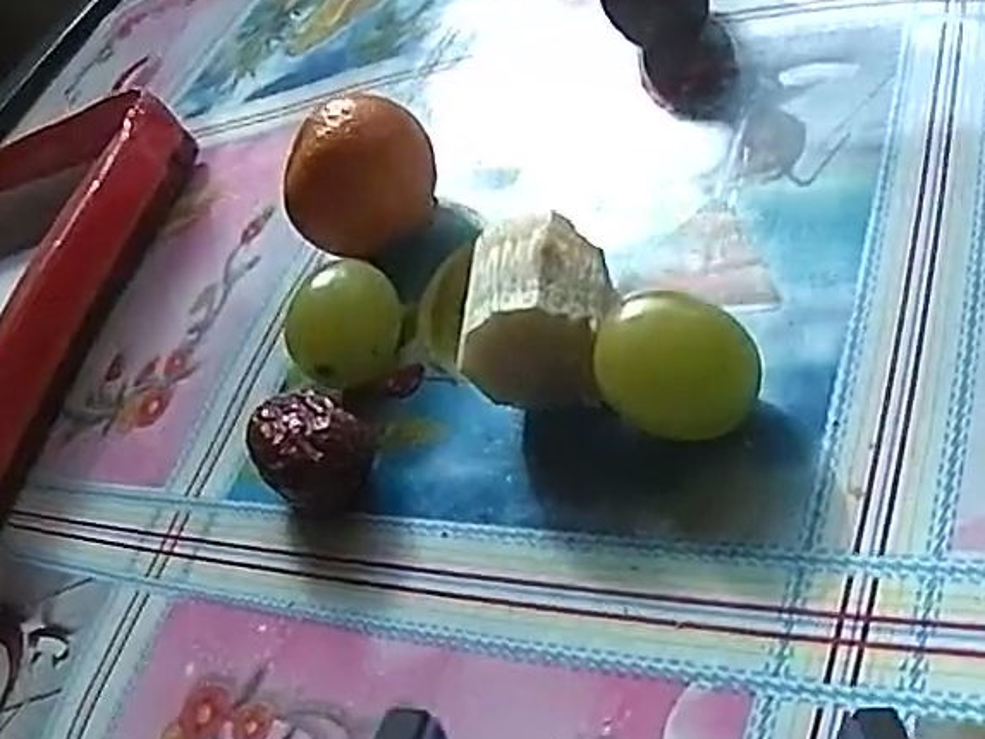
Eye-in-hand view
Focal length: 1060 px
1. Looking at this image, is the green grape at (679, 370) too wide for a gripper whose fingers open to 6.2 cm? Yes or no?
no
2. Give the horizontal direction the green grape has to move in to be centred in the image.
left
